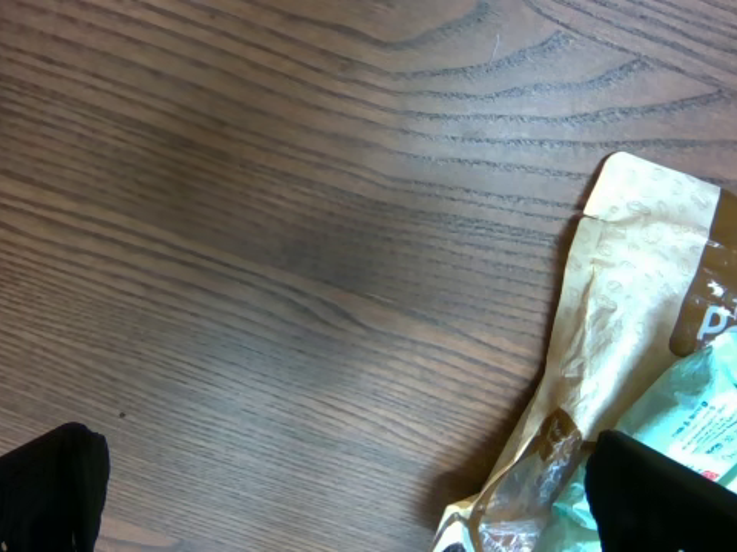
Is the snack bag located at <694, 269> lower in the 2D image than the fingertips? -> No.
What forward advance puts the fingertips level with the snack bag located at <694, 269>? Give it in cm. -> The snack bag located at <694, 269> is 10.0 cm ahead.
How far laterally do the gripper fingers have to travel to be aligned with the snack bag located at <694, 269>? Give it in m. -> 0.136 m right, roughly.
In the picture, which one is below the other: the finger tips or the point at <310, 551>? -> The point at <310, 551> appears below the finger tips in the picture.
